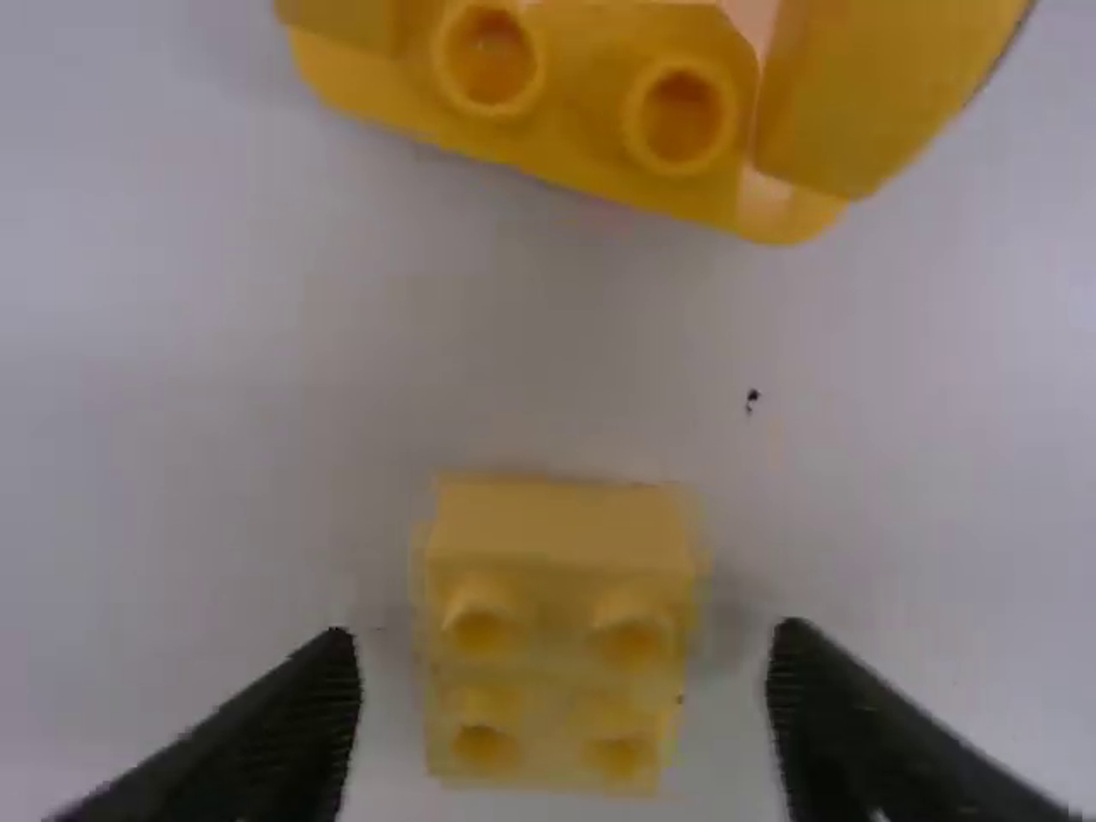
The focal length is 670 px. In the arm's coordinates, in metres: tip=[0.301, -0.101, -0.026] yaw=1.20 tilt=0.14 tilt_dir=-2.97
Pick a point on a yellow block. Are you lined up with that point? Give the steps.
Yellow block: at (557, 643)
Where the gripper would land: (566, 660)
Offset right in the picture ≈ 0.000 m
Offset up in the picture ≈ 0.013 m
Picture right, in the arm's axes = (cos(yaw), sin(yaw)) = (cos(1.20), sin(1.20)) = (0.362, 0.932)
Picture up, in the arm's axes = (-sin(yaw), cos(yaw)) = (-0.932, 0.362)
Move = offset right × picture right + offset up × picture up = 0.000 × (0.362, 0.932) + 0.013 × (-0.932, 0.362) = (-0.012, 0.005) m
New position = tip + move = (0.301, -0.101) + (-0.012, 0.005) = (0.289, -0.096) m
Distance to move = √((-0.012)² + 0.005²) = 0.013 m
Lined up (within 0.02 m)? 0.013 < 0.02, so yes
